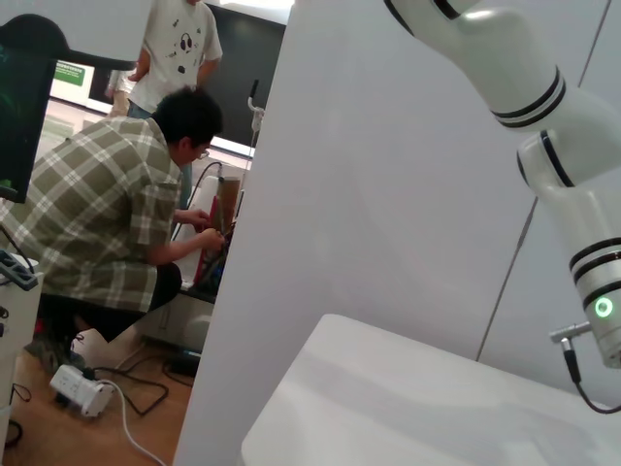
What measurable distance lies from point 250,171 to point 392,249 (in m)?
0.22

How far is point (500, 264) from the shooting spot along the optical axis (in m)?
0.75

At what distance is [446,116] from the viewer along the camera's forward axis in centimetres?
73.5

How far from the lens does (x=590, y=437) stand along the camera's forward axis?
2.086 ft

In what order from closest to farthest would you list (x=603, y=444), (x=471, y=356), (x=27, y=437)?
(x=603, y=444) < (x=471, y=356) < (x=27, y=437)

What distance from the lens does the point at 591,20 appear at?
2.244 ft

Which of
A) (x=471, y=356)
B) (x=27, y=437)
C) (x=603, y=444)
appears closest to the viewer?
(x=603, y=444)

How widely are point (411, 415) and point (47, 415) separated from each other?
138.6 cm

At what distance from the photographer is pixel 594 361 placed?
2.445 ft

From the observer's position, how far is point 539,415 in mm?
649

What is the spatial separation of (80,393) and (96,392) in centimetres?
4.7

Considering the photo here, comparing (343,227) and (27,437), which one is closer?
(343,227)

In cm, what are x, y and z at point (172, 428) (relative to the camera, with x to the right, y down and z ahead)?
(-43.1, 57.6, 176.1)

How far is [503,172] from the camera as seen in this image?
730mm

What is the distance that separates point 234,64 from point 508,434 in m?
4.44

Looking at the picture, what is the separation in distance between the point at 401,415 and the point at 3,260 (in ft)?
2.97

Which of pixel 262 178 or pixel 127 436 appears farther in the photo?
pixel 127 436

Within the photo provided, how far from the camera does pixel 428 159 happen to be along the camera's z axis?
0.75 meters

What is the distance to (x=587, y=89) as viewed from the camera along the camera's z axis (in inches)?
27.43

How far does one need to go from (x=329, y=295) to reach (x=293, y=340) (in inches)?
3.42

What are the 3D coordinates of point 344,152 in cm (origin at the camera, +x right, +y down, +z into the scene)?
(3.7, -10.8, 77.1)

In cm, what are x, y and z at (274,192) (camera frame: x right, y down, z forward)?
(-5.9, -5.8, 80.3)
